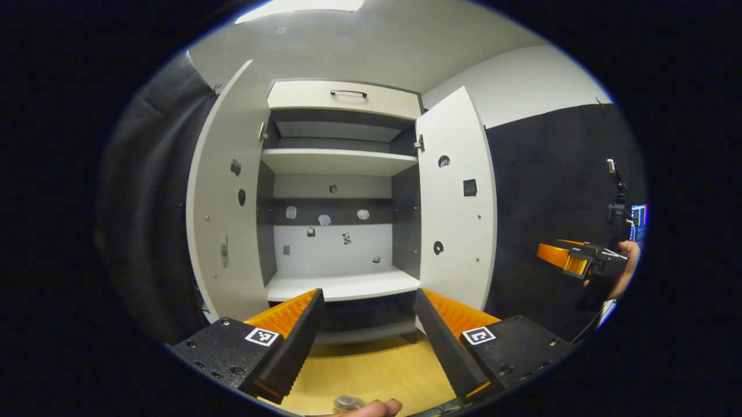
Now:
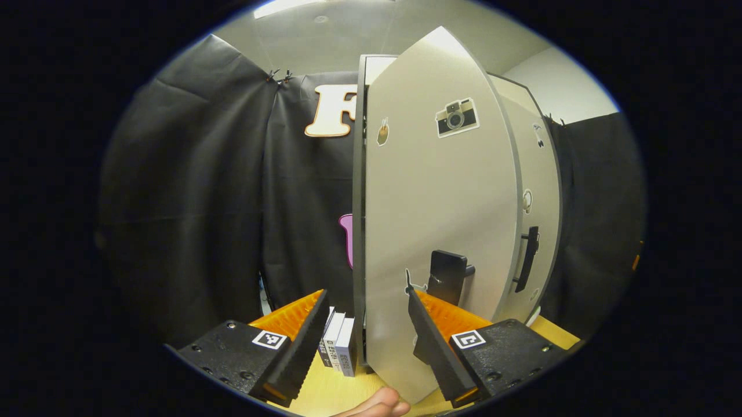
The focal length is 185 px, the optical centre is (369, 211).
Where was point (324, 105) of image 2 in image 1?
hidden
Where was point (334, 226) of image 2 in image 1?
hidden
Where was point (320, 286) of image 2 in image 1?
hidden
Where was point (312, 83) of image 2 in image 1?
hidden
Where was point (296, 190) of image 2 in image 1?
hidden
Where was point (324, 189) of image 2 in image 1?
hidden
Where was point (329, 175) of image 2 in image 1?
hidden
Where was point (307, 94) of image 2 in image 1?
hidden
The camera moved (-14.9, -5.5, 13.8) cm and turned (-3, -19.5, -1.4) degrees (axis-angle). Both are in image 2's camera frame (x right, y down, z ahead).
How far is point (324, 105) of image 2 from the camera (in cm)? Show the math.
Same point in image 1: hidden, so can't triangulate
Depth by eye ≈ 66.8 cm
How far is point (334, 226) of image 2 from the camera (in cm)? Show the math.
Same point in image 1: hidden, so can't triangulate
Depth by eye ≈ 72.1 cm
